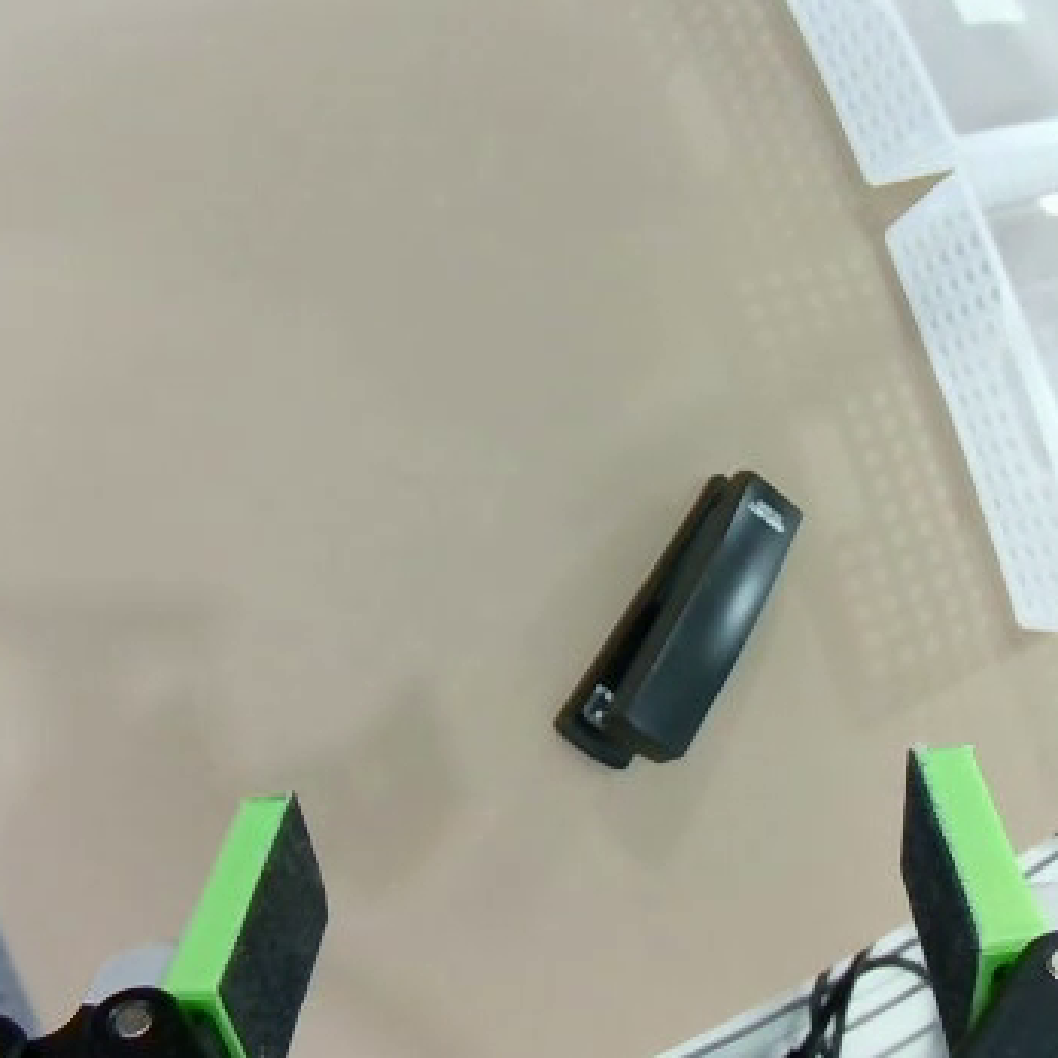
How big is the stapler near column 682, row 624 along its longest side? approximately 4.7 in
